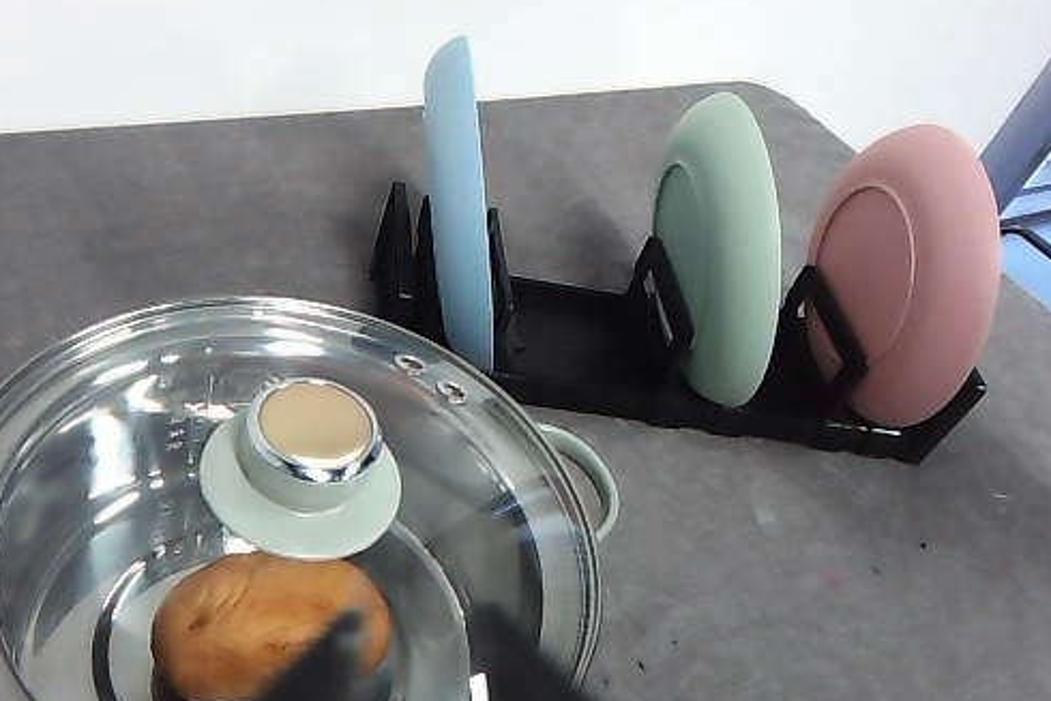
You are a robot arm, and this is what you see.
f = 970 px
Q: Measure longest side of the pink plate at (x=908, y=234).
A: Roughly 176 millimeters.
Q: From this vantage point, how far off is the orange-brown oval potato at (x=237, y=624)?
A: Roughly 376 millimeters.
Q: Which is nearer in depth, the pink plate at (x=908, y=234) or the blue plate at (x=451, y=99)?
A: The blue plate.
